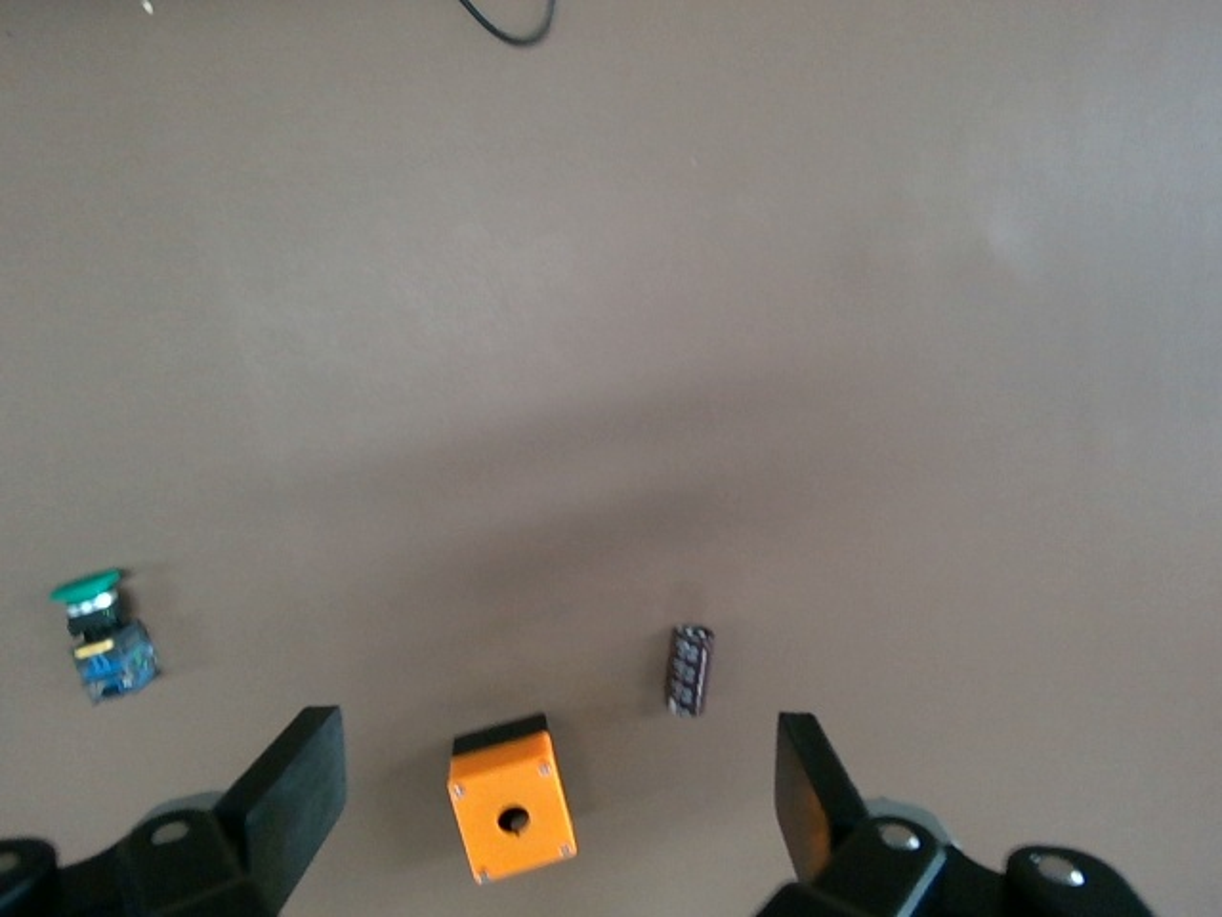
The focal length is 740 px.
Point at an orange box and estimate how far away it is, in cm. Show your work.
Position in the image: (506, 791)
Endpoints: (489, 728), (528, 869)
Size in the image = sqrt((528 - 489)^2 + (869 - 728)^2) = 146 px
Physical size: about 9.9 cm
Distance from the camera = focal length * physical size / size in the image = 740 * 9.9 / 146 = 50.2 cm
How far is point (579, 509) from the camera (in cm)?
53.9
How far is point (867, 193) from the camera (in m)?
0.54
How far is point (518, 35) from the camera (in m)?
0.48
